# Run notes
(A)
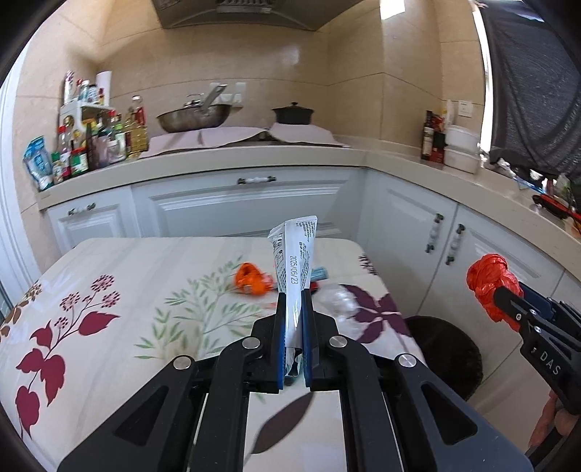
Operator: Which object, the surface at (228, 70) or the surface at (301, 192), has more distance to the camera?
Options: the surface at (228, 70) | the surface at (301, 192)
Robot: the surface at (228, 70)
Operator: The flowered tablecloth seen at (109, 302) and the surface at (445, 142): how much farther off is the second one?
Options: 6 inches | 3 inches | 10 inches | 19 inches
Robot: 19 inches
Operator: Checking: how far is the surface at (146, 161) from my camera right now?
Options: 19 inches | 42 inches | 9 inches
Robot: 19 inches
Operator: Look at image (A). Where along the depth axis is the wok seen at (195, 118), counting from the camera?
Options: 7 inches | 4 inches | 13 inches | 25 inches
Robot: 25 inches
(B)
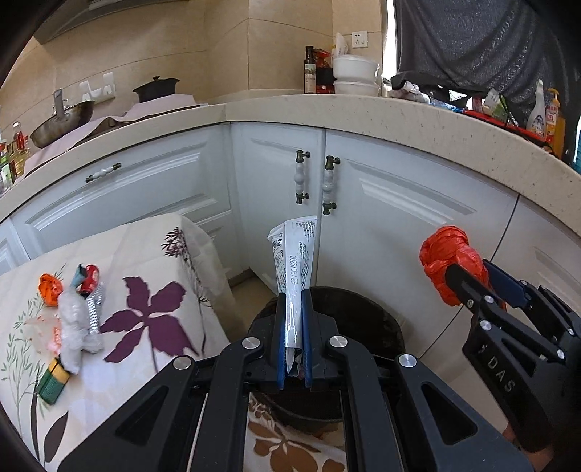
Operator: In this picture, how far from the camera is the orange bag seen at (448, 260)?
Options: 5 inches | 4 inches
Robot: 5 inches
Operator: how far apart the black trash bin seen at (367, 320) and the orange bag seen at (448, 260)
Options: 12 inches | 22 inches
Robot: 12 inches
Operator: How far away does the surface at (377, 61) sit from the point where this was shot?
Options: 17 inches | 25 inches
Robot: 25 inches
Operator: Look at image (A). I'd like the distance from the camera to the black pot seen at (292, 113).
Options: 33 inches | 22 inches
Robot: 33 inches
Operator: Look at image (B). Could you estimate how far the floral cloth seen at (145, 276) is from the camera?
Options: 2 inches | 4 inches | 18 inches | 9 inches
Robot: 9 inches
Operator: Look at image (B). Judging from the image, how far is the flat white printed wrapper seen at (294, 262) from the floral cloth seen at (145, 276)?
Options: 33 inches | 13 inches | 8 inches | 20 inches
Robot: 8 inches
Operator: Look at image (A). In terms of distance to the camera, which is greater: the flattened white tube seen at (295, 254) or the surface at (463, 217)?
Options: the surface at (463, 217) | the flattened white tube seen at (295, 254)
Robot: the surface at (463, 217)
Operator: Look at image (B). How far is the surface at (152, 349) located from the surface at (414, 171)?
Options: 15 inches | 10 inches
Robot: 15 inches
